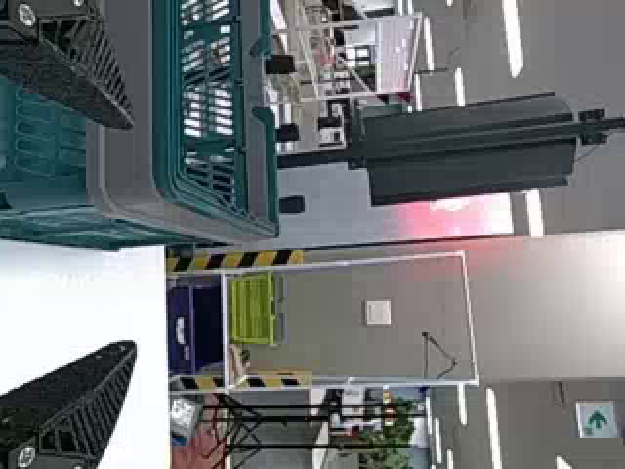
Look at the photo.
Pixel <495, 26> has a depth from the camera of 4.70 m.
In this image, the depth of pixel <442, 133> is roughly 1.47 m.
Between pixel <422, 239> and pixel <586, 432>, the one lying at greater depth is pixel <586, 432>.
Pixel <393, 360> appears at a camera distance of 2.14 m.
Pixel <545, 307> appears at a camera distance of 2.06 m.
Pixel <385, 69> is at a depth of 2.24 m.
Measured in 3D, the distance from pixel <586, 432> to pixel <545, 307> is 1.32 m.
